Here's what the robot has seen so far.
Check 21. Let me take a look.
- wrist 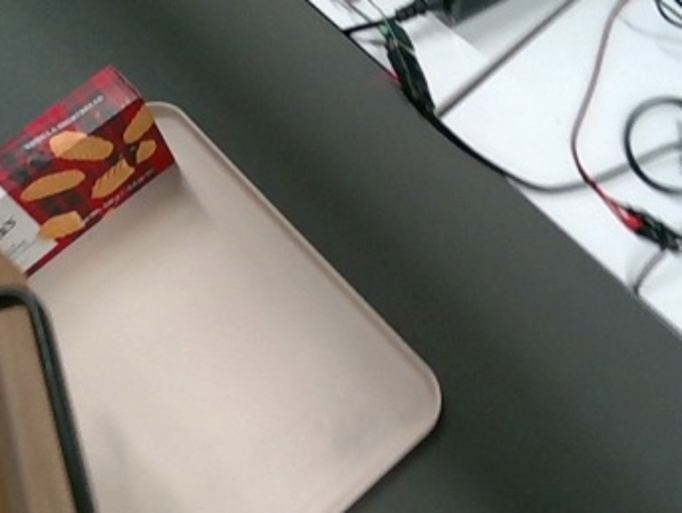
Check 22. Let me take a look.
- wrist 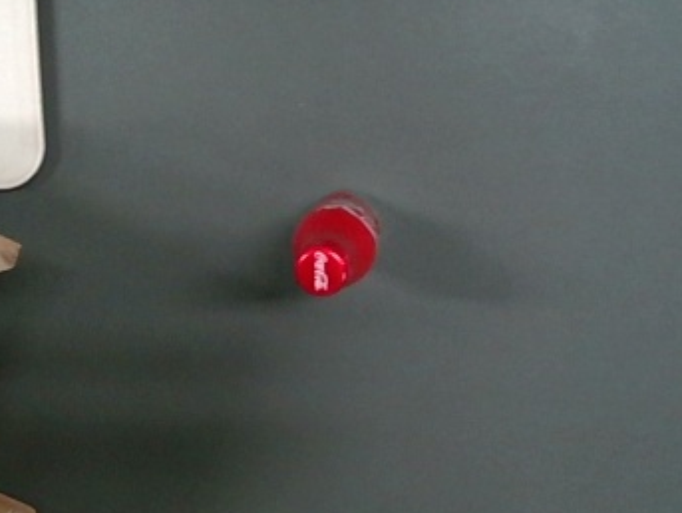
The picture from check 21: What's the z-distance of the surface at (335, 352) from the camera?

~0.610 m.

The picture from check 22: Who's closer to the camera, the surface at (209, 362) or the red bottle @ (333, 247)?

The red bottle @ (333, 247).

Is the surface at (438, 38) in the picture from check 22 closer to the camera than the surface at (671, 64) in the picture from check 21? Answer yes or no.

Yes.

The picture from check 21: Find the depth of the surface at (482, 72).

~0.707 m.

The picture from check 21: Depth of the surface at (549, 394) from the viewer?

~0.592 m.

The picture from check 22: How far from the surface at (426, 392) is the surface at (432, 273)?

~0.097 m.

